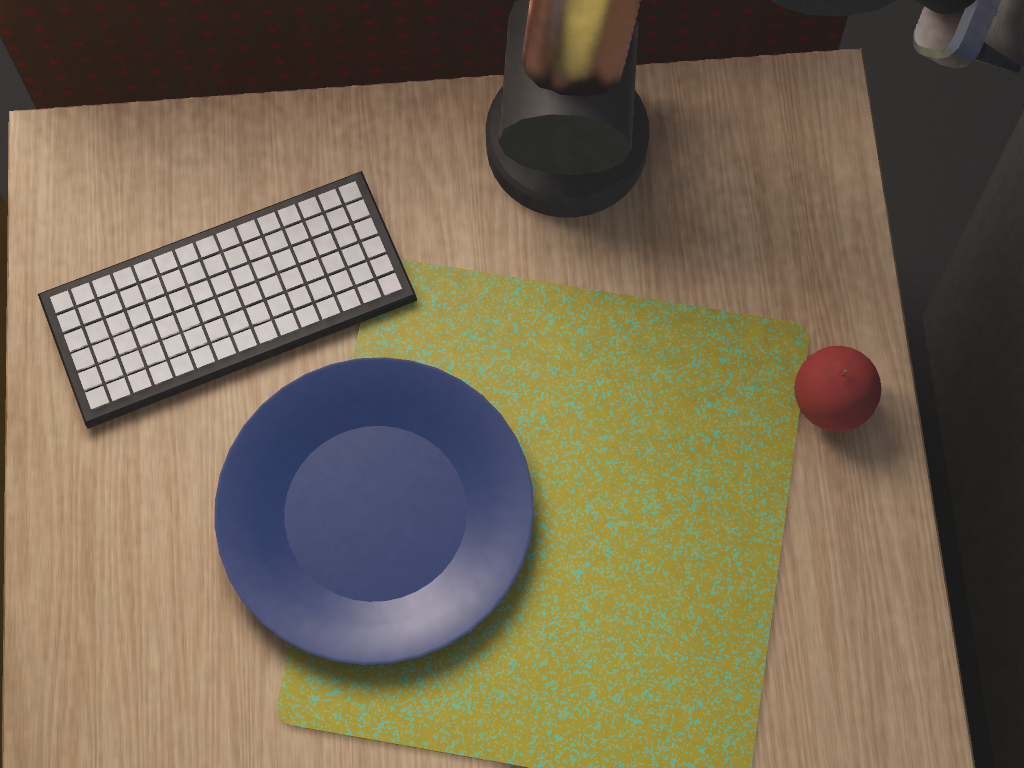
- how far away is the plate located at column 374, row 511 from the camera in this shot
- It's roughly 1.64 m from the lens.
- Find the distance between the point at column 188, row 157 and the point at column 366, row 411.
- About 0.30 m, straight-line.
- From where this photo was taken, how far away is the point at column 958, row 248?
- It's 2.26 m away.
- Judging from the image, how far is the plate located at column 374, row 511 from the keyboard located at column 225, row 299?
- Estimated: 0.23 m.
